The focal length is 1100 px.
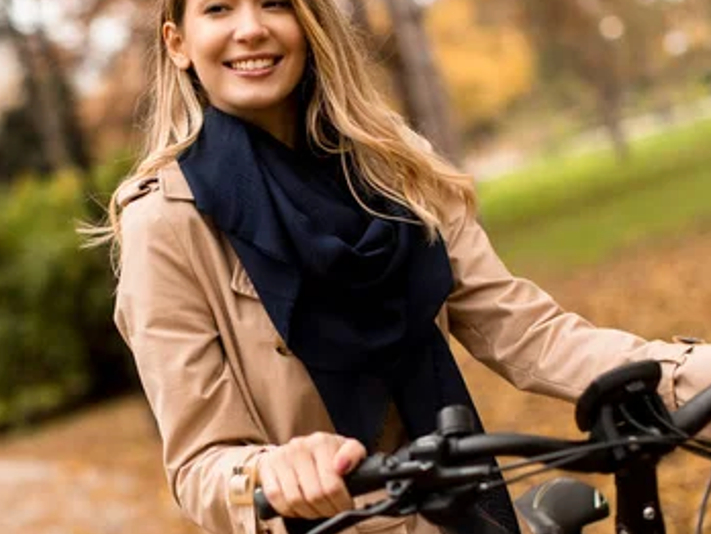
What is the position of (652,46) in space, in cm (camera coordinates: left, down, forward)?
(-1325, -986, 5057)

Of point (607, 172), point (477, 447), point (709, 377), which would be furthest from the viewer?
point (607, 172)

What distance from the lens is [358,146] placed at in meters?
2.19

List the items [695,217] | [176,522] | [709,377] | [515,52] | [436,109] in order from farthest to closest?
[515,52] > [695,217] > [436,109] > [176,522] > [709,377]

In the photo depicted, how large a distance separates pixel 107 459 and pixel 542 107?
5528cm

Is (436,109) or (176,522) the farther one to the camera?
(436,109)

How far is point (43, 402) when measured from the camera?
14.5 m

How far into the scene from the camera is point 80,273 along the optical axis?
1441 cm

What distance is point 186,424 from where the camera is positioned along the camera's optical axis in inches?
72.4

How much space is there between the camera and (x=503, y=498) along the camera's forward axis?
80.8 inches

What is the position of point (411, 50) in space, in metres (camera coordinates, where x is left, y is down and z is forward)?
(-0.62, -2.42, 12.46)

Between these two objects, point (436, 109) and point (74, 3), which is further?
point (74, 3)

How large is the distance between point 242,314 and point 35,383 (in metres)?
13.4

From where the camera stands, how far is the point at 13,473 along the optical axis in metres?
11.3

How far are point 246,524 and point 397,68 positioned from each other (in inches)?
714

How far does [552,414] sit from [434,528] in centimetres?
739

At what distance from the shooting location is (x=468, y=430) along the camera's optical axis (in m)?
1.48

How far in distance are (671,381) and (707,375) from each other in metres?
0.06

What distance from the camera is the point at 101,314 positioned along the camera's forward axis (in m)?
14.6

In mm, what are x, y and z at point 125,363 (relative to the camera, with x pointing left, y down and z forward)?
(3152, 1317, 14878)

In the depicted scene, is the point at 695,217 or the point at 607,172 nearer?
the point at 695,217

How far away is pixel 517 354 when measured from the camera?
7.26 feet

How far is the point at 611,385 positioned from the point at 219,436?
65 centimetres
